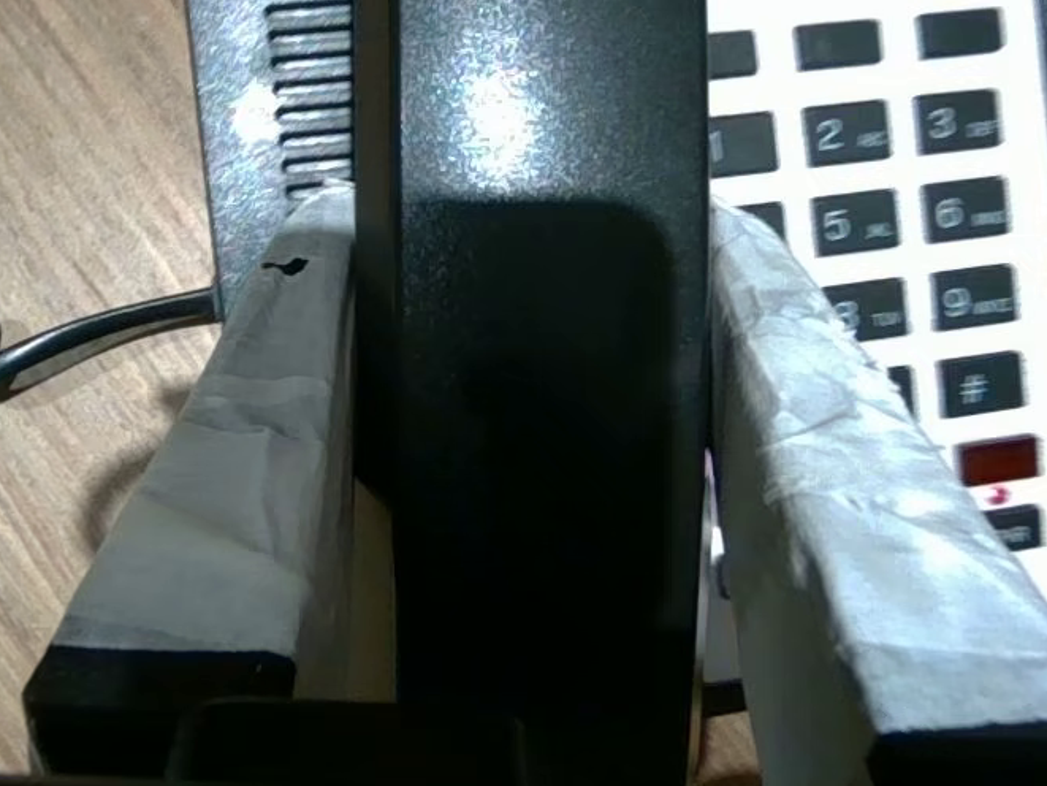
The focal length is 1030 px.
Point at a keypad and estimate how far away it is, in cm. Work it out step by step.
Pixel: (845, 127)
Endpoints: (807, 138), (887, 128)
Apparent size = √((887 − 807)² + (138 − 128)²) = 81 px
True size ≈ 1.5 cm
Depth = focal length × true size ÷ apparent size = 1030 × 1.5 ÷ 81 = 19.1 cm
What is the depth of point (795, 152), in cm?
17.8
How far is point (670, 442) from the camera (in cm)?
11.5
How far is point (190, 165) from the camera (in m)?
0.22
